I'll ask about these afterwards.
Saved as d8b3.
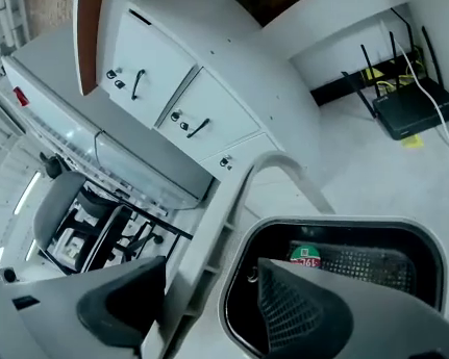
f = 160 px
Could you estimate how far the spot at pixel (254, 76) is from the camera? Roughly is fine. ~36cm
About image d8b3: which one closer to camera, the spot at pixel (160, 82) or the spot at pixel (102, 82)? the spot at pixel (160, 82)
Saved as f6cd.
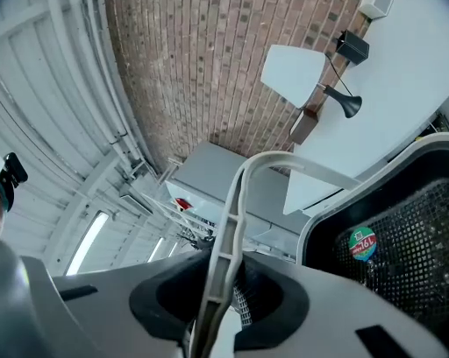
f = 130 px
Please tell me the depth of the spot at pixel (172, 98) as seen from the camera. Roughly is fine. ~105cm
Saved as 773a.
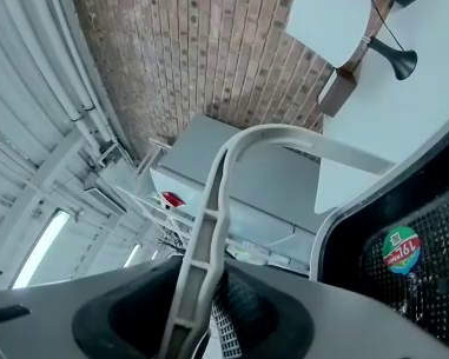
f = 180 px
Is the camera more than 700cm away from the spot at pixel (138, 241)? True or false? false
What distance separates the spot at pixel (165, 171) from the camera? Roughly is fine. ~93cm
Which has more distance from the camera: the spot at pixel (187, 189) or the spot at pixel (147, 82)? the spot at pixel (147, 82)
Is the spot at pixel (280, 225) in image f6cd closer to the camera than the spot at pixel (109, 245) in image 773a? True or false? true
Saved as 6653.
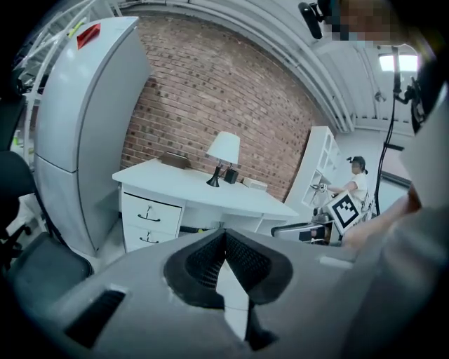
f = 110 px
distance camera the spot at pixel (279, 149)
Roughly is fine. ~127cm
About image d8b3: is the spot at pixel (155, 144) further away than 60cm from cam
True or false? true
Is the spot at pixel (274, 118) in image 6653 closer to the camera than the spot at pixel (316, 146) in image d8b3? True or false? false
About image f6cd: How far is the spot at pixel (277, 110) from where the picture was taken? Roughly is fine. ~82cm
